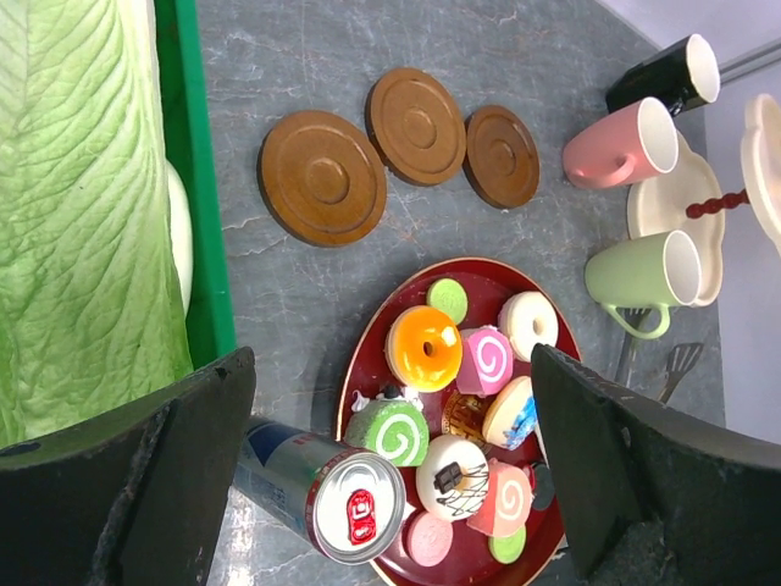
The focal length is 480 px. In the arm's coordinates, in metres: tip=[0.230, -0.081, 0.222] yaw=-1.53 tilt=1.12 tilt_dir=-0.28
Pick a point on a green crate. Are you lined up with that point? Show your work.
Green crate: at (183, 86)
Going straight down, the gripper lands at: (218, 364)
Error right in the picture ≈ -0.045 m
Error up in the picture ≈ 0.158 m
Picture right, in the arm's axes = (cos(yaw), sin(yaw)) = (cos(-1.53), sin(-1.53)) = (0.041, -0.999)
Picture up, in the arm's axes = (-sin(yaw), cos(yaw)) = (0.999, 0.041)
Move = error right × picture right + error up × picture up = -0.045 × (0.041, -0.999) + 0.158 × (0.999, 0.041) = (0.156, 0.051) m
Goal = tip + move = (0.230, -0.081) + (0.156, 0.051) = (0.386, -0.030) m
Distance to move = √(0.156² + 0.051²) = 0.164 m
Lined up (within 0.02 m)? 0.164 ≥ 0.02, so no
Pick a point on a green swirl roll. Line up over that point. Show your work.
Green swirl roll: at (388, 427)
Going straight down, the gripper lands at: (218, 364)
Error right in the picture ≈ 0.115 m
Error up in the picture ≈ -0.046 m
Picture right, in the arm's axes = (cos(yaw), sin(yaw)) = (cos(-1.53), sin(-1.53)) = (0.041, -0.999)
Picture up, in the arm's axes = (-sin(yaw), cos(yaw)) = (0.999, 0.041)
Move = error right × picture right + error up × picture up = 0.115 × (0.041, -0.999) + (-0.046) × (0.999, 0.041) = (-0.041, -0.117) m
Goal = tip + move = (0.230, -0.081) + (-0.041, -0.117) = (0.189, -0.198) m
Distance to move = √((-0.041)² + (-0.117)²) = 0.124 m
Already lined up (within 0.02 m)? 0.124 ≥ 0.02, so no
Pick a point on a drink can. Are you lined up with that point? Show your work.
Drink can: at (337, 493)
Going straight down, the gripper lands at: (218, 364)
Error right in the picture ≈ 0.026 m
Error up in the picture ≈ -0.061 m
Picture right, in the arm's axes = (cos(yaw), sin(yaw)) = (cos(-1.53), sin(-1.53)) = (0.041, -0.999)
Picture up, in the arm's axes = (-sin(yaw), cos(yaw)) = (0.999, 0.041)
Move = error right × picture right + error up × picture up = 0.026 × (0.041, -0.999) + (-0.061) × (0.999, 0.041) = (-0.060, -0.028) m
Goal = tip + move = (0.230, -0.081) + (-0.060, -0.028) = (0.170, -0.109) m
Distance to move = √((-0.060)² + (-0.028)²) = 0.066 m
Lined up (within 0.02 m)? 0.066 ≥ 0.02, so no
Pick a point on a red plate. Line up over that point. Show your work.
Red plate: at (489, 281)
Going straight down, the gripper lands at: (218, 364)
Error right in the picture ≈ 0.252 m
Error up in the picture ≈ 0.083 m
Picture right, in the arm's axes = (cos(yaw), sin(yaw)) = (cos(-1.53), sin(-1.53)) = (0.041, -0.999)
Picture up, in the arm's axes = (-sin(yaw), cos(yaw)) = (0.999, 0.041)
Move = error right × picture right + error up × picture up = 0.252 × (0.041, -0.999) + 0.083 × (0.999, 0.041) = (0.093, -0.248) m
Goal = tip + move = (0.230, -0.081) + (0.093, -0.248) = (0.323, -0.329) m
Distance to move = √(0.093² + (-0.248)²) = 0.265 m
Already lined up (within 0.02 m)? 0.265 ≥ 0.02, so no
